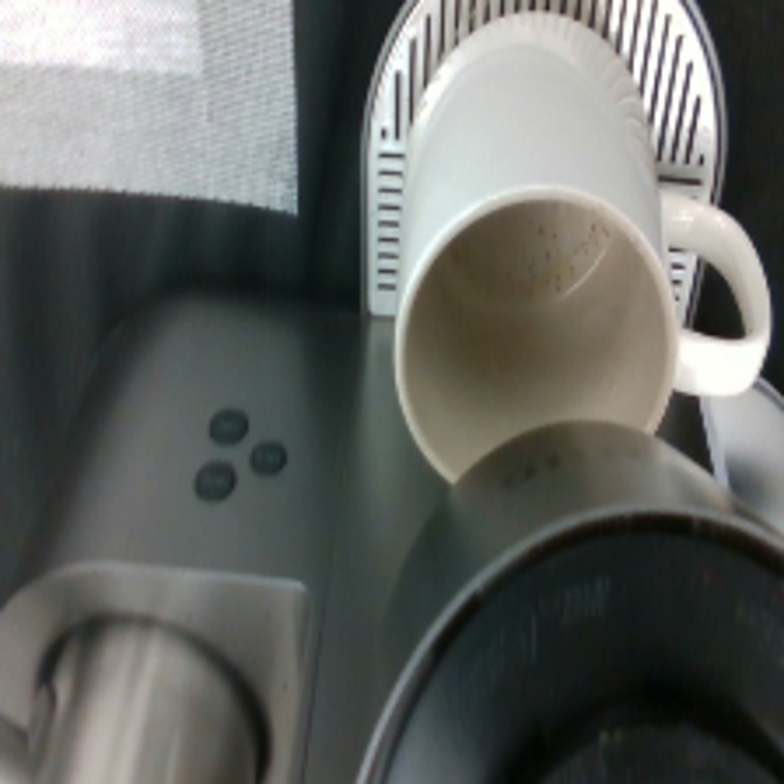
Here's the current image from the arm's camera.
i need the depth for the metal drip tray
0.334 metres
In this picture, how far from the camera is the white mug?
0.375 metres
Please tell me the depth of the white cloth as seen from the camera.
0.387 metres
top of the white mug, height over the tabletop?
0.111 metres
